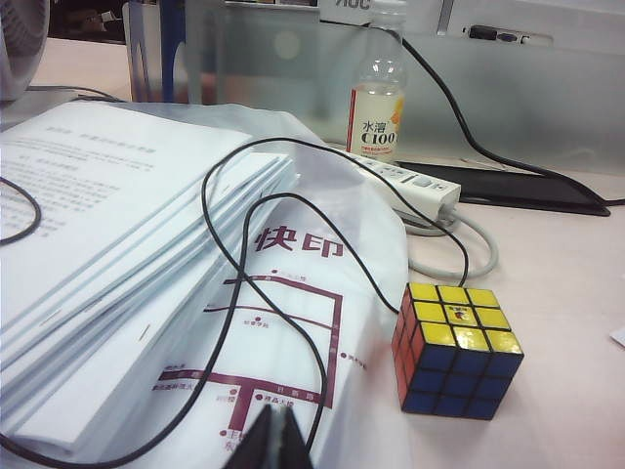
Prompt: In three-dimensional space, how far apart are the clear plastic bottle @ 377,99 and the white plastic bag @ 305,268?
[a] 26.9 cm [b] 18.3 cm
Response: [a] 26.9 cm

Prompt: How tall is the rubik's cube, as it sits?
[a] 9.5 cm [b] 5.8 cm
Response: [b] 5.8 cm

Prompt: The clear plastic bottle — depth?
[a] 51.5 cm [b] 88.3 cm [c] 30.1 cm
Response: [a] 51.5 cm

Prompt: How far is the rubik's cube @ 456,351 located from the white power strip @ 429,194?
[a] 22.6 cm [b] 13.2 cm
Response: [a] 22.6 cm

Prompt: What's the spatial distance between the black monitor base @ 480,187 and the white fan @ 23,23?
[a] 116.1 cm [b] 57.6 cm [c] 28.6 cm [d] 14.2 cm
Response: [b] 57.6 cm

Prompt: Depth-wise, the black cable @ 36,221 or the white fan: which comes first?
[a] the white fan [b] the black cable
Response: [b] the black cable

